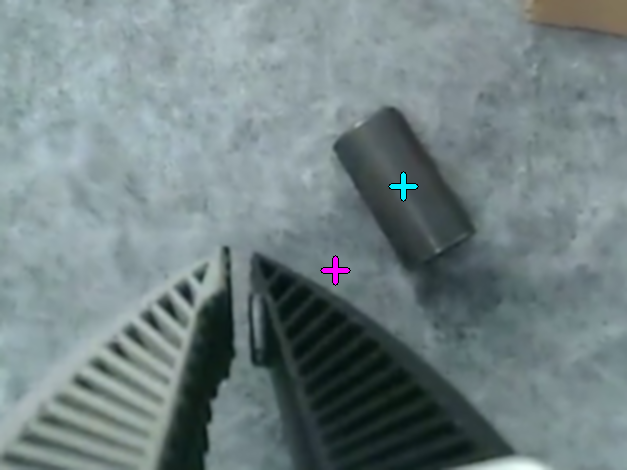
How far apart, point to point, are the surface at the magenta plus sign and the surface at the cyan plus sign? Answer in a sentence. I get 1.0 inches.
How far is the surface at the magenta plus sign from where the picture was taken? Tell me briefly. About 6.6 inches from the camera.
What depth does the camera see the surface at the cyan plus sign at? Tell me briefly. Estimated at 6.3 inches.
